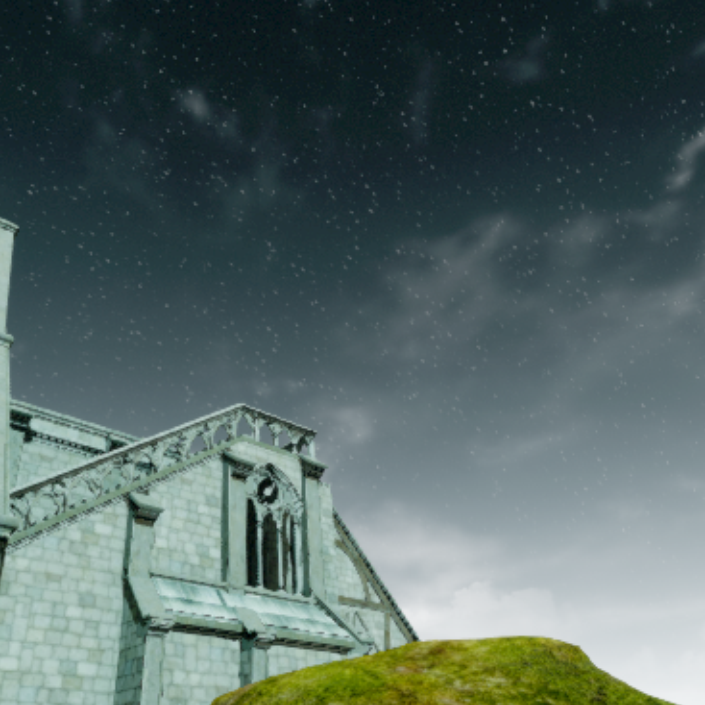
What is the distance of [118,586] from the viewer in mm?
14794

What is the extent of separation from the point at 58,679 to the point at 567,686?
12.7 m

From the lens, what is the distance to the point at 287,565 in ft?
73.6

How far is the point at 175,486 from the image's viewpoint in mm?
17717

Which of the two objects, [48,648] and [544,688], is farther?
[48,648]

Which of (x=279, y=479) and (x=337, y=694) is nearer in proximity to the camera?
(x=337, y=694)

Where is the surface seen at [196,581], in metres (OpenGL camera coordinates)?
(-4.36, -6.48, -16.06)

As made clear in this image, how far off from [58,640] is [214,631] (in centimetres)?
393

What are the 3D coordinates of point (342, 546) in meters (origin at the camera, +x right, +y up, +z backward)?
(-0.46, -8.53, -25.85)

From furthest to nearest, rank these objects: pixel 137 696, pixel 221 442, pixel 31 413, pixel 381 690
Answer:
pixel 221 442, pixel 31 413, pixel 137 696, pixel 381 690

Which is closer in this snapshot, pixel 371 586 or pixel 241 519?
pixel 241 519

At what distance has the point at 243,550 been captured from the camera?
17.7 meters

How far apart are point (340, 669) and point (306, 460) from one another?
16522 mm

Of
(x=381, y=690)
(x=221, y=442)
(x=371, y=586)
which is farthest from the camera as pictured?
(x=371, y=586)

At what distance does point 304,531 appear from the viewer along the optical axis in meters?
20.2

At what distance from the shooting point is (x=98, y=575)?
47.8ft

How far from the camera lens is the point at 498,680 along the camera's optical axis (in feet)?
15.3

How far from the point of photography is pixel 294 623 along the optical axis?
55.6 ft

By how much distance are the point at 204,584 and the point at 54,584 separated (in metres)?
4.19

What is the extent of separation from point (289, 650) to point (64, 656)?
20.6 feet

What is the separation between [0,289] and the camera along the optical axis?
1666cm

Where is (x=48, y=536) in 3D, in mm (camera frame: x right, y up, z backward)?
(-7744, -4721, -14200)

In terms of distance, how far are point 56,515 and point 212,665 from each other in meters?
5.66
